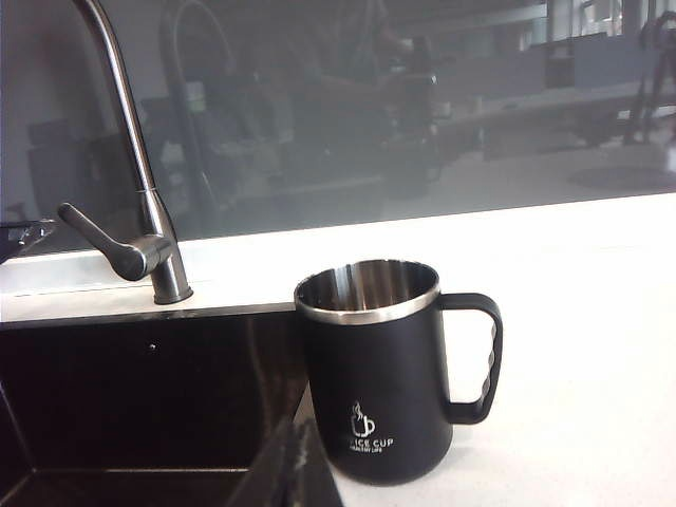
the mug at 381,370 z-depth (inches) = 9.7
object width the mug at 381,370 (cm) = 10.8
